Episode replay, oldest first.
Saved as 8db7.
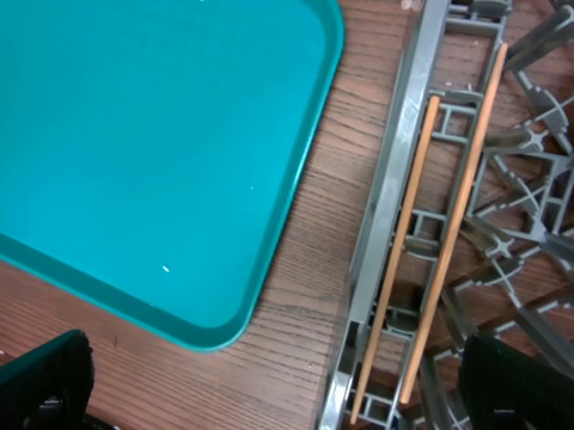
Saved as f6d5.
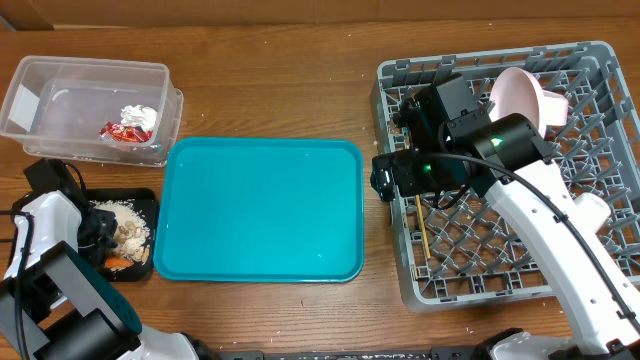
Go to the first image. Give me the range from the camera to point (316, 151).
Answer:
The camera is separated from point (316, 151) by 0.293 m.
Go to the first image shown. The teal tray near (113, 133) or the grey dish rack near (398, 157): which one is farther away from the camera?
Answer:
Seen from the camera, of the teal tray near (113, 133) and the grey dish rack near (398, 157) the further one is the teal tray.
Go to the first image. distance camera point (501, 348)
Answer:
As far as I can tell, point (501, 348) is 0.084 m from the camera.
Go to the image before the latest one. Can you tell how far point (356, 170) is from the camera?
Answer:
Along the camera's viewing axis, point (356, 170) is 0.287 m out.
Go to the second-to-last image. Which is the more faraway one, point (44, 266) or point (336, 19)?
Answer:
Ranking point (44, 266) and point (336, 19) by depth, the farther comes out as point (44, 266).
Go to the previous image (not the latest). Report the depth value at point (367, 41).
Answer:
Point (367, 41) is at a depth of 0.274 m.
